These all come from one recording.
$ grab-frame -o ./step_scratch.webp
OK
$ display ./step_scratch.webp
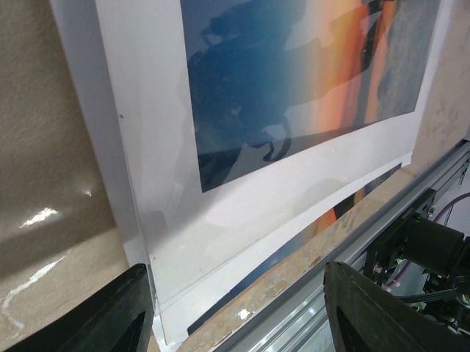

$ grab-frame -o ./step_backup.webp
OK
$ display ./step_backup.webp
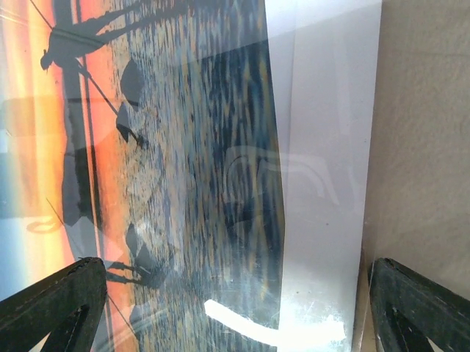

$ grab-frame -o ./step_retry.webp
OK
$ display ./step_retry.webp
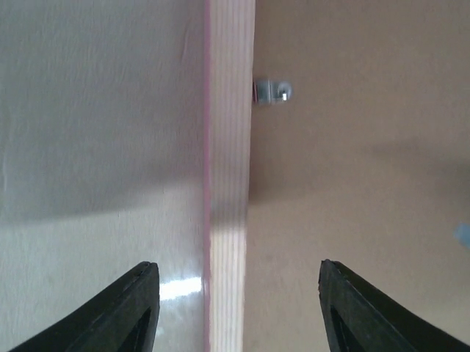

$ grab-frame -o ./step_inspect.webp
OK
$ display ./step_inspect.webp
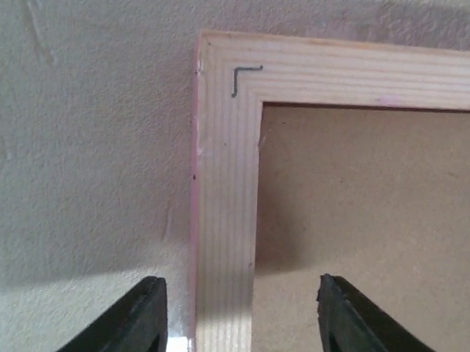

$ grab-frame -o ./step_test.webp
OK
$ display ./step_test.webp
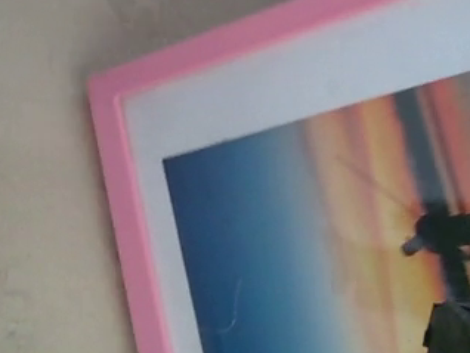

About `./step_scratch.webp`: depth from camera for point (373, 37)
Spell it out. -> Eighteen centimetres.
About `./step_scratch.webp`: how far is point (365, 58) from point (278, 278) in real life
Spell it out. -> Sixteen centimetres.
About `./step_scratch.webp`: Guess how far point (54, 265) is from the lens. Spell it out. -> Ten centimetres.
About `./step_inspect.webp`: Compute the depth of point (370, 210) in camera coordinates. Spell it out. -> Eleven centimetres.
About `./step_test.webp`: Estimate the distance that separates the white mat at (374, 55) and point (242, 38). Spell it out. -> Eight centimetres.
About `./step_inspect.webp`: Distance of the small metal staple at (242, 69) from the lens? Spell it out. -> Eight centimetres.
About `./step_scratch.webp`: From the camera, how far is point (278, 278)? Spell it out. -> Twenty-one centimetres.
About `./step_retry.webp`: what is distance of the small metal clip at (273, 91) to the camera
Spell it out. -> Eleven centimetres.
